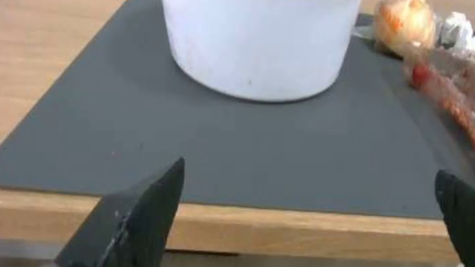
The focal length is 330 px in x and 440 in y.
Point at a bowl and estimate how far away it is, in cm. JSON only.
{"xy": [260, 17], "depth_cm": 27.2}
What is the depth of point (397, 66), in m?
0.430
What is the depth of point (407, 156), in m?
0.299
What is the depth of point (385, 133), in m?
0.320
